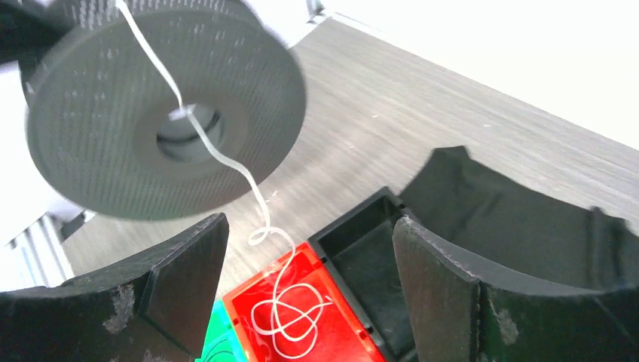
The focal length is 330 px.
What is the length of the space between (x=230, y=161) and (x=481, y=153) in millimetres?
378

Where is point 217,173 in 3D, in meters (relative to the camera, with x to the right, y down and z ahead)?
(-0.084, -0.010, 0.280)

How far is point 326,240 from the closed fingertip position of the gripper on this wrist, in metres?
0.263

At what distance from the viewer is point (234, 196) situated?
315 millimetres

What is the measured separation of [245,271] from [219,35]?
35.8 cm

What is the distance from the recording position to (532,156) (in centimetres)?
45.8

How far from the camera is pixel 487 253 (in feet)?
1.280

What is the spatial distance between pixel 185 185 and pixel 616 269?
1.493 ft

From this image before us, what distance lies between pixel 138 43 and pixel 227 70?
55mm

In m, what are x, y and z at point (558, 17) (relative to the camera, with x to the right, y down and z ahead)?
(0.317, -0.218, 0.420)

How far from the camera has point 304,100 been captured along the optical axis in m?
0.279

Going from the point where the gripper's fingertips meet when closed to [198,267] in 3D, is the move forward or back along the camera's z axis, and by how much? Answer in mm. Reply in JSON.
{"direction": "back", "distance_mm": 35}

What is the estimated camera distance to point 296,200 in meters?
0.516

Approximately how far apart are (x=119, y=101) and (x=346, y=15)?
0.652 meters

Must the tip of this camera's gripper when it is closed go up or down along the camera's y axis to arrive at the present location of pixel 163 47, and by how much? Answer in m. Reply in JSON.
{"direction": "up", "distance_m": 0.098}

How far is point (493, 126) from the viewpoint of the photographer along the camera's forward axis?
0.496 meters

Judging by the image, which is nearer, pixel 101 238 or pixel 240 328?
pixel 240 328

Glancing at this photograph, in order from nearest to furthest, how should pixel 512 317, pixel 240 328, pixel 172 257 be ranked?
pixel 512 317, pixel 172 257, pixel 240 328

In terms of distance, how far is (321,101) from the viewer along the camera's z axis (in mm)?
604

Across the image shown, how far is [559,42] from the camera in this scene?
441 millimetres

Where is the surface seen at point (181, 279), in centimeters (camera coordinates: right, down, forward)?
(-4.1, 2.9, 10.0)

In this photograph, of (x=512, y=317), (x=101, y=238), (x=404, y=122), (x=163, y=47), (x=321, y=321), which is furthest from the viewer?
(x=101, y=238)

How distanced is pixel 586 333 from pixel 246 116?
239mm

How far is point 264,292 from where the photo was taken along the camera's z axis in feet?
1.339

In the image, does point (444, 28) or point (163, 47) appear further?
point (444, 28)

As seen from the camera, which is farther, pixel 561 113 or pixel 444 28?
pixel 444 28

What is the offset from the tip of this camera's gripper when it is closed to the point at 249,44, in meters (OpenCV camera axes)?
(-0.040, -0.111, 0.065)
